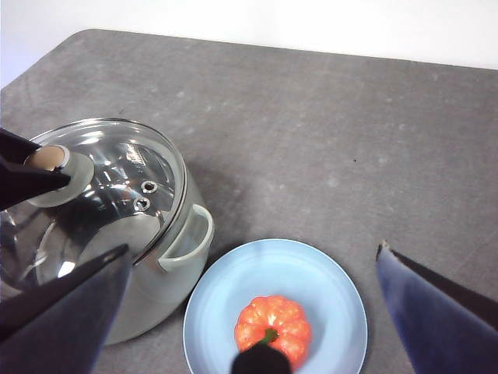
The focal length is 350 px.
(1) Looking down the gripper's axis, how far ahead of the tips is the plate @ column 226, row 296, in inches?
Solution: 9.2
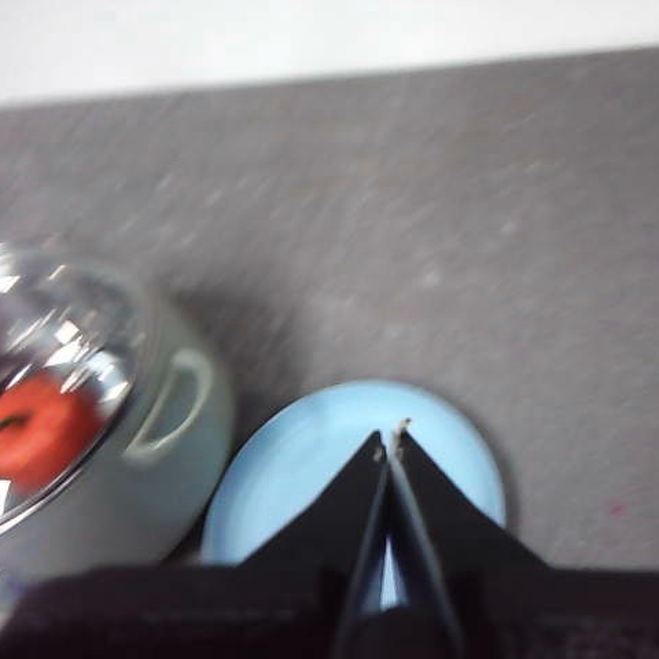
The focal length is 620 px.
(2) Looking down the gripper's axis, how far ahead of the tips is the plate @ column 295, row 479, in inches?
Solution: 10.5
